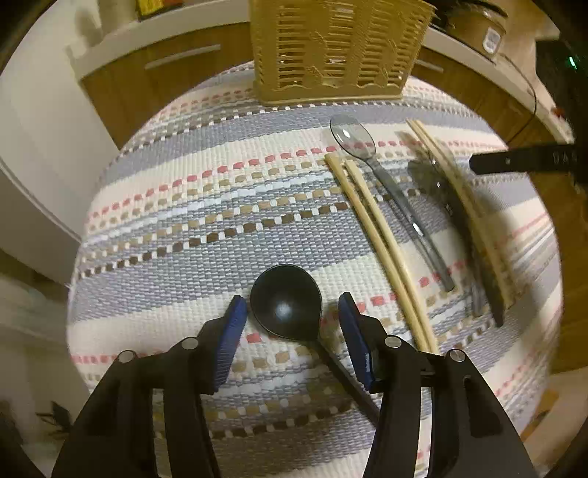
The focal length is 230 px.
distance from camera to point <377, 284> (millimeters): 133
deeper of point <158, 331> and the striped woven cloth at pixel <191, 235>: striped woven cloth at pixel <191, 235>
farther from lens, point <244, 274> or point <416, 213>: point <416, 213>
measured depth of point <157, 348> (millimeters): 111
point <303, 249>/point <310, 347> closer to camera: point <310, 347>
point <310, 347>–the striped woven cloth at pixel <191, 235> distance (millimeters): 103
